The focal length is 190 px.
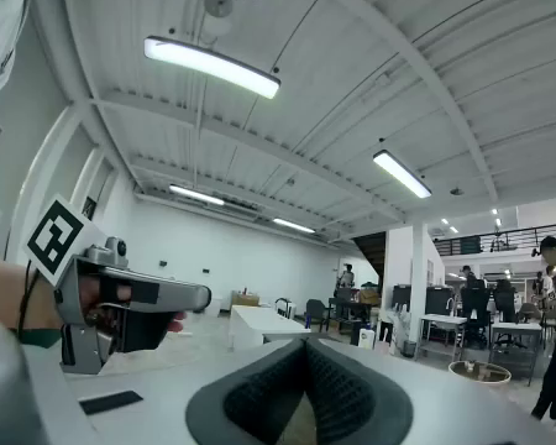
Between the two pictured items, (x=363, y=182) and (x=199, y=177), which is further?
(x=199, y=177)

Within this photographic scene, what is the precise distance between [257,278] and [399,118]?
16.859 ft

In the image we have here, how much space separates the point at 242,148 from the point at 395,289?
4.283 m

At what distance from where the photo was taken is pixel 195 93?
202.0 centimetres

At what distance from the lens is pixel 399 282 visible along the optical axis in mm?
4020

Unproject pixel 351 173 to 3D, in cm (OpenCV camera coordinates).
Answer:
(120.7, -84.0, 295.5)

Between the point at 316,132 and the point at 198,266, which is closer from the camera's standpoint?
the point at 316,132

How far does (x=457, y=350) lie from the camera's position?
5.905 feet

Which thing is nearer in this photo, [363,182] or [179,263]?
[363,182]

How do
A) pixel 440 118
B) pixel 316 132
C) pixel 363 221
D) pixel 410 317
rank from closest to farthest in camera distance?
pixel 440 118
pixel 316 132
pixel 410 317
pixel 363 221

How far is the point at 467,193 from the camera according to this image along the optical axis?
7.753 feet

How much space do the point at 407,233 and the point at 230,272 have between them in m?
5.199

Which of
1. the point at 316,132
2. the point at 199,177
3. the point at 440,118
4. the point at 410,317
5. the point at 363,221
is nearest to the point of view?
the point at 440,118

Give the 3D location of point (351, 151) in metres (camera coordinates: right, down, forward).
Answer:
(1.018, -1.036, 2.483)

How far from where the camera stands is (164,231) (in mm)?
4960

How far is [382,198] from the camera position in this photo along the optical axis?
3430mm

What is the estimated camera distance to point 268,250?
5812mm

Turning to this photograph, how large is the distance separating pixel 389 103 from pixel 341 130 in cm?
68.0

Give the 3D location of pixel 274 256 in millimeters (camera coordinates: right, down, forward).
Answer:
(-107, 1066, 5826)

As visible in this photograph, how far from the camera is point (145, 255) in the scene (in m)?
4.629

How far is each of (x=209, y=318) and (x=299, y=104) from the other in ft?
15.632

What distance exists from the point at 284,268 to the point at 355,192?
11.612 feet

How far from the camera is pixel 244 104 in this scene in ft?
6.997
